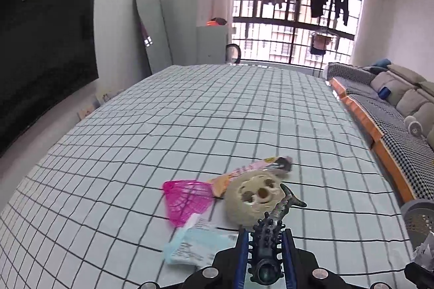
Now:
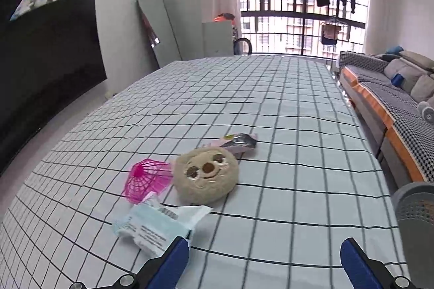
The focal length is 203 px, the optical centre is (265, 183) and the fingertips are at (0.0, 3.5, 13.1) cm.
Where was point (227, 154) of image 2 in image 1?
[276, 179]
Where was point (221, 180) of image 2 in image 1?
[275, 204]
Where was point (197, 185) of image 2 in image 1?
[254, 209]
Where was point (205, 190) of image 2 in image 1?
[261, 215]
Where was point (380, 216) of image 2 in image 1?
[396, 231]
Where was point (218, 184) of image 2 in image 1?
[273, 208]
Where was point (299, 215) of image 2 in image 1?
[337, 233]
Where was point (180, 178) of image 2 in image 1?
[235, 202]
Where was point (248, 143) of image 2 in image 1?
[282, 165]
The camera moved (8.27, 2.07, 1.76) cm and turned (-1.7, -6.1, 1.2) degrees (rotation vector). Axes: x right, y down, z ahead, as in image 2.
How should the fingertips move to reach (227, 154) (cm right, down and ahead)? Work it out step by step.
In image 1: (276, 179)
Lens distortion: small
With the camera's turn undone = (276, 179) rotated by (1.7, 6.1, -1.2) degrees = (298, 172)
Parallax in x = 298 - 227 = 71 px
Pixels from centre = 298 - 265 = 33 px
Depth = (focal length * move right - pixels from centre * move ahead) / parallax = (203 * 8.27 - 33 * 1.76) / 71 = (1678.81 - 58.08) / 71 = 1620.73 / 71 = 22.8 cm
Right of the camera = (x - centre x) * depth / focal length = (227 - 265) * 22.8 / 203 = -4.3 cm
Down from the camera = (y - centre y) * depth / focal length = (154 - 183) * 22.8 / 203 = -3.3 cm
Offset = (right, down, depth) - fingertips = (-4.3, -3.3, 22.8) - (0.0, 3.5, 13.1) = (-4.3, -6.8, 9.7) cm
Between the fingers? no
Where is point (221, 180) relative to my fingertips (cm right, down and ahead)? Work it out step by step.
In image 1: (275, 204)
Lens distortion: small
With the camera's turn undone = (275, 204) rotated by (1.7, 6.1, -1.2) degrees = (297, 198)
Parallax in x = 297 - 221 = 76 px
Pixels from centre = 297 - 265 = 32 px
Depth = (focal length * move right - pixels from centre * move ahead) / parallax = (203 * 8.27 - 32 * 1.76) / 76 = (1678.81 - 56.32) / 76 = 1622.49 / 76 = 21.3 cm
Right of the camera = (x - centre x) * depth / focal length = (221 - 265) * 21.3 / 203 = -4.6 cm
Down from the camera = (y - centre y) * depth / focal length = (180 - 183) * 21.3 / 203 = -0.3 cm
Offset = (right, down, depth) - fingertips = (-4.6, -0.3, 21.3) - (0.0, 3.5, 13.1) = (-4.6, -3.8, 8.2) cm
Between the fingers? no
